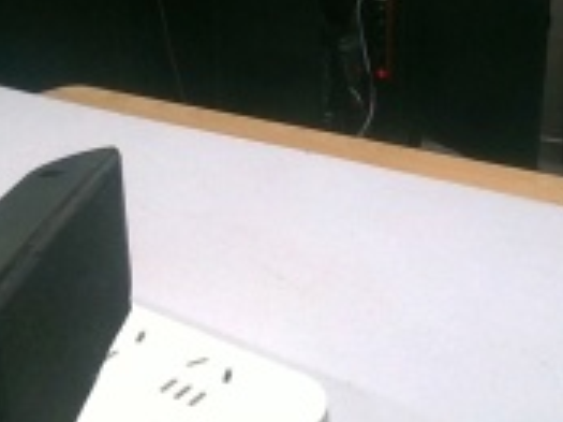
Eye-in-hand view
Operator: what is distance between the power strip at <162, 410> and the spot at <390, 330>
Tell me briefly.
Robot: Roughly 0.13 m.
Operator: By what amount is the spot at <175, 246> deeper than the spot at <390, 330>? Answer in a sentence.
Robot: I'd say 0.08 m.
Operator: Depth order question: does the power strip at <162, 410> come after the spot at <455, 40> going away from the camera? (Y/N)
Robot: N
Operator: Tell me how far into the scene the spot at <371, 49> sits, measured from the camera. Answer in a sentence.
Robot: It's roughly 2.25 m from the lens.
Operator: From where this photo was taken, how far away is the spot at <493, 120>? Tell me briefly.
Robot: Approximately 2.13 m.
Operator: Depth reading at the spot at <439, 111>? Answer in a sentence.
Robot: I'd estimate 2.28 m.
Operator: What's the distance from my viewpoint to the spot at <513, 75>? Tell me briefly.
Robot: Roughly 2.04 m.
